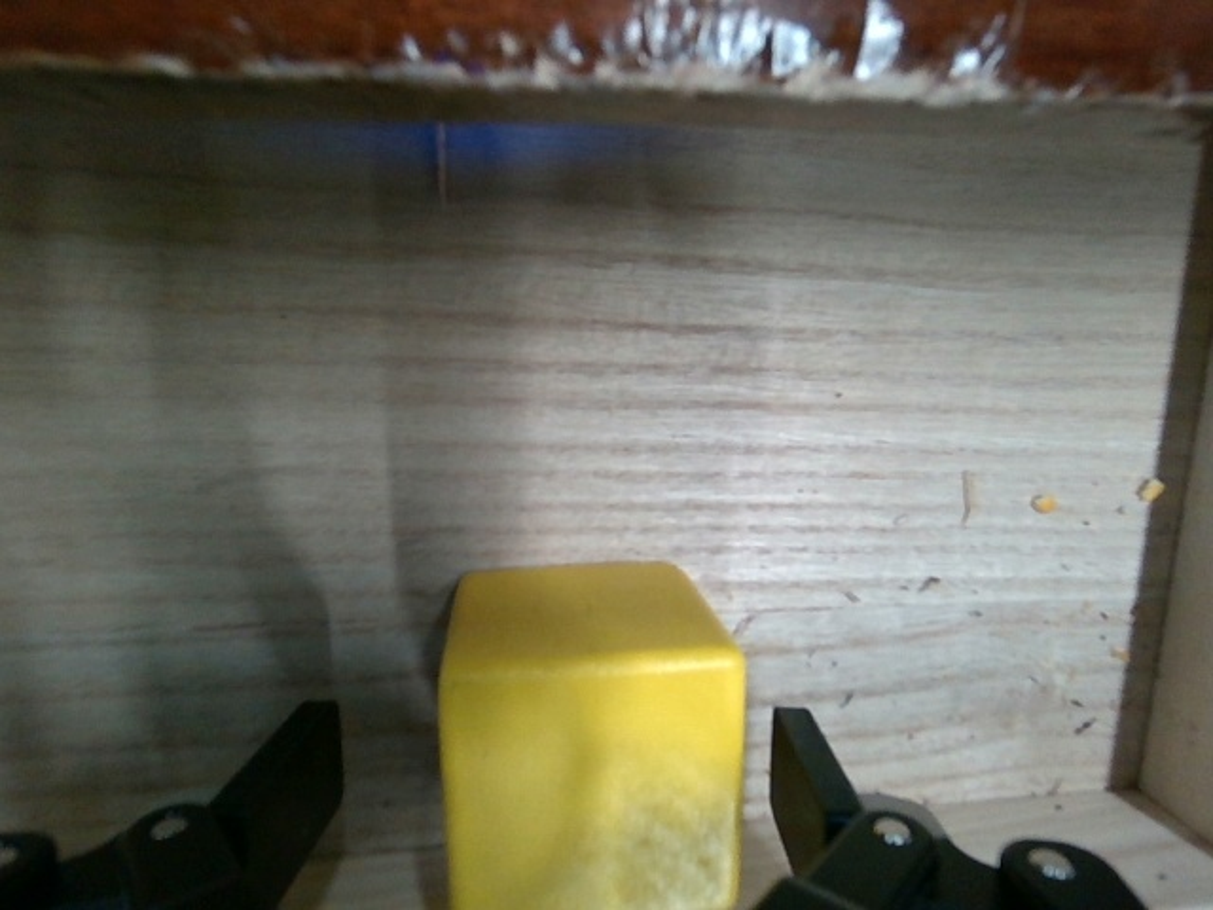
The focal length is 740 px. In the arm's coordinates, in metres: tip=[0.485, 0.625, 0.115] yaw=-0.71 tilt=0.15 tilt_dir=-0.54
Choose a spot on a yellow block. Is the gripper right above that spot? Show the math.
Yellow block: at (590, 728)
Where the gripper would land: (562, 724)
Error right in the picture ~ 0.000 m
Error up in the picture ~ 0.021 m
Picture right, in the arm's axes = (cos(yaw), sin(yaw)) = (cos(-0.71), sin(-0.71)) = (0.758, -0.652)
Picture up, in the arm's axes = (-sin(yaw), cos(yaw)) = (0.652, 0.758)
Move = error right * picture right + error up * picture up = 0.000 * (0.758, -0.652) + 0.021 * (0.652, 0.758) = (0.014, 0.016) m
Target = tip + move = (0.485, 0.625) + (0.014, 0.016) = (0.499, 0.641) m
Distance to move = sqrt(0.014**2 + 0.016**2) = 0.021 m
Lined up (within 0.02 m)? 0.021 >= 0.02, so no
